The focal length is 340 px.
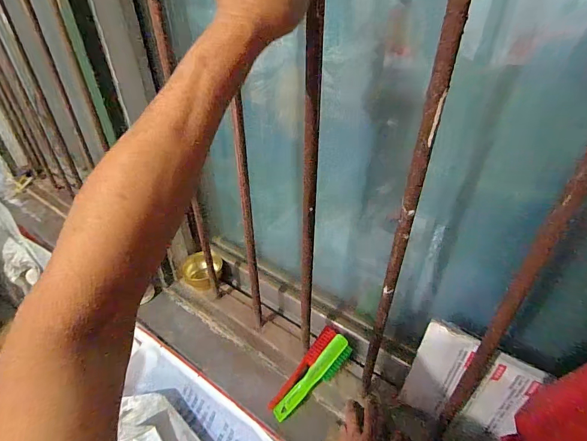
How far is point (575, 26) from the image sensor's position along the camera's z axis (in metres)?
0.334

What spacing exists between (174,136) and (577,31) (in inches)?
15.41

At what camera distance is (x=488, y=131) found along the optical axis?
0.442 metres

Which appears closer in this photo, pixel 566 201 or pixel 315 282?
pixel 566 201

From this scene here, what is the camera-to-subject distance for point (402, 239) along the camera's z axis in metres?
0.400

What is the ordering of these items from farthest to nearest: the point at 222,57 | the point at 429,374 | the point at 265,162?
the point at 265,162
the point at 429,374
the point at 222,57

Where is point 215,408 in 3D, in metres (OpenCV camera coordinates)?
(-0.165, 0.400, 0.733)

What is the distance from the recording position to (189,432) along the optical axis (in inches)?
27.69

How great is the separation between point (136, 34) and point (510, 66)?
57.3cm

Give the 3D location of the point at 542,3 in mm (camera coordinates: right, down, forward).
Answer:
(252, -219, 348)

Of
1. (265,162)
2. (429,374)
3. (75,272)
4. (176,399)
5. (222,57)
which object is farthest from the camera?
(176,399)

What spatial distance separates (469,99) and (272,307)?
0.572m

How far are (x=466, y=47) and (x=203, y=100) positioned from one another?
0.356m

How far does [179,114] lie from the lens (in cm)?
22.3

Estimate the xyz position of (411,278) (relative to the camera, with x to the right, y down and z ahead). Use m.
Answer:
(0.212, 0.104, 0.619)

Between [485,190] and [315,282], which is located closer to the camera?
[485,190]

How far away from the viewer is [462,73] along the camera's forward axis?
0.439m

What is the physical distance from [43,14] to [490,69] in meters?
0.826

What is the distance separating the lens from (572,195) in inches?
10.81

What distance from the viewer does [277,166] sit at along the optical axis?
0.718m

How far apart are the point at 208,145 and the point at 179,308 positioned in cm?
68.5

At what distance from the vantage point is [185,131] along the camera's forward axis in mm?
226

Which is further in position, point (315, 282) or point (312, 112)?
point (315, 282)
